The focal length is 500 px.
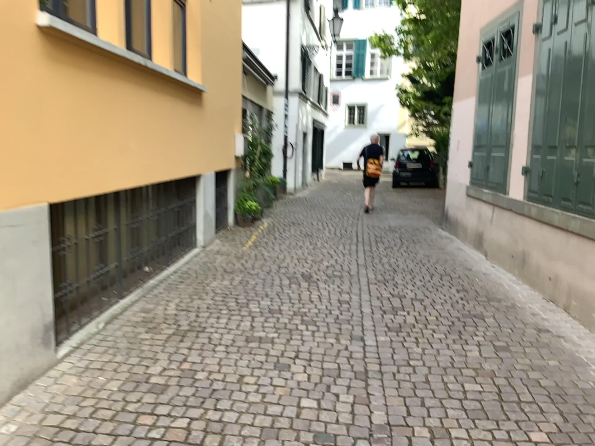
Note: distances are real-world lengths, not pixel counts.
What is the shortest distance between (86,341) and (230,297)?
139 centimetres

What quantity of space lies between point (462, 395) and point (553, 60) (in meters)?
3.33

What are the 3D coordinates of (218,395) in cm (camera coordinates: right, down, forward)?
(-42, 98, 281)

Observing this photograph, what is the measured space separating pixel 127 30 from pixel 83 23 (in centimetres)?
80

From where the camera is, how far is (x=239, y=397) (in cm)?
280

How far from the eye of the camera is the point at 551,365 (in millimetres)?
3271

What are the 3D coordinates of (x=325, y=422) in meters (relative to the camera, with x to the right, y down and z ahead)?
(0.17, 1.05, 2.60)

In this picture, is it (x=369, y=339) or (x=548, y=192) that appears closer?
(x=369, y=339)

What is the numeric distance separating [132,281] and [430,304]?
2705 millimetres

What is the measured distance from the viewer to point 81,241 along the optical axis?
3.55m

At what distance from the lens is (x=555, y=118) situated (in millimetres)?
4535

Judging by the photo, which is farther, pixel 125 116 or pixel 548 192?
pixel 548 192

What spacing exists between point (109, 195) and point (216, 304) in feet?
4.21

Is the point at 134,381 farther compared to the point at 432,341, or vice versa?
the point at 432,341

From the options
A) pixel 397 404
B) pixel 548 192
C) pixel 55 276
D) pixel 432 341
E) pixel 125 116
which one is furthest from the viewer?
pixel 548 192

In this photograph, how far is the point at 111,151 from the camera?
12.4ft

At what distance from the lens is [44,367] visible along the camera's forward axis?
2.95 metres

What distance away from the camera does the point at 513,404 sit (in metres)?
2.79

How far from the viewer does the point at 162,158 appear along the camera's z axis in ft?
16.1

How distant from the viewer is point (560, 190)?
443 cm

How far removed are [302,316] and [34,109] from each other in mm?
2492

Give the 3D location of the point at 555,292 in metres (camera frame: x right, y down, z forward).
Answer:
(2.34, 0.62, 4.41)

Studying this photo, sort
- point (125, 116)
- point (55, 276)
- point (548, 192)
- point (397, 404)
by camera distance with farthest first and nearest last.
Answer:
point (548, 192) > point (125, 116) > point (55, 276) > point (397, 404)
